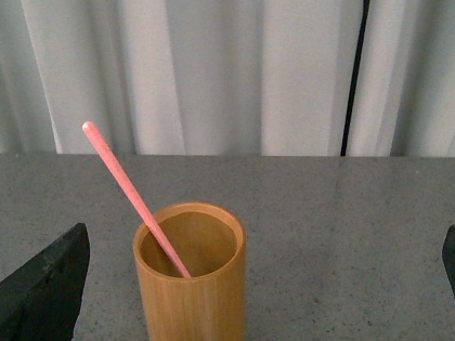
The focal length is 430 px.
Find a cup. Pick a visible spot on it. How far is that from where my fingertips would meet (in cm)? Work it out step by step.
Where the fingertips would meet: at (256, 236), depth ~ 10.0 cm
Cup: at (194, 315), depth ~ 29.2 cm
Forward = object depth - fingertip depth = 29.2 - 10.0 = 19.2 cm
Right of the fingertips ~ -2.7 cm
Down from the fingertips ~ 9.7 cm
Distance = sqrt(forward**2 + right**2 + down**2) = sqrt(19.2**2 + (-2.7)**2 + 9.7**2) = 21.7 cm
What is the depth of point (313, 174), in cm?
59.8
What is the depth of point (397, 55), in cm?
56.7
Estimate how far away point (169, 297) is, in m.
0.285
